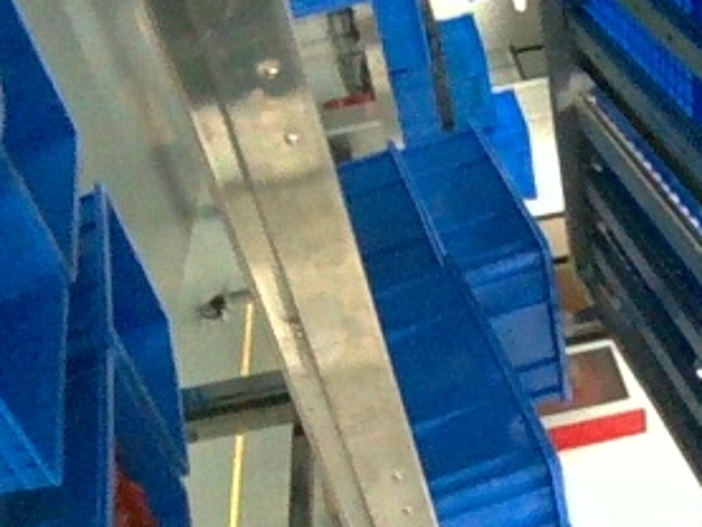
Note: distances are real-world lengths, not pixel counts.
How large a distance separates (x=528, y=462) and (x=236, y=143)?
1.712 feet

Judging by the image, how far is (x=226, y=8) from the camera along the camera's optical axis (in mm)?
782

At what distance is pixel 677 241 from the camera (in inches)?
59.16

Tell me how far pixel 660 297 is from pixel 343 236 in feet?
2.993

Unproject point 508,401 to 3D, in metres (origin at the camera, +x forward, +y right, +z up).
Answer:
(1.235, 0.192, -0.168)

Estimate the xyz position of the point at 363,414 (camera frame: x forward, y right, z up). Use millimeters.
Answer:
(1020, 13, -150)

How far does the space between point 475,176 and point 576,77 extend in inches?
9.63

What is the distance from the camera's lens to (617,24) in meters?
1.632

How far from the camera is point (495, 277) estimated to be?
1603 millimetres

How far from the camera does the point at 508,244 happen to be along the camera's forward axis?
162.6 centimetres

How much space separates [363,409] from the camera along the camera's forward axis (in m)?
1.016

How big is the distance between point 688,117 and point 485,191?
0.451m

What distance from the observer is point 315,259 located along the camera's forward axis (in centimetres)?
91.0

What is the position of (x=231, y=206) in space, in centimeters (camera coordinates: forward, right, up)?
(86.8, -9.3, 4.4)

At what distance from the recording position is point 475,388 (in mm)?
1281

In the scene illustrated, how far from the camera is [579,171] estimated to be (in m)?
1.880
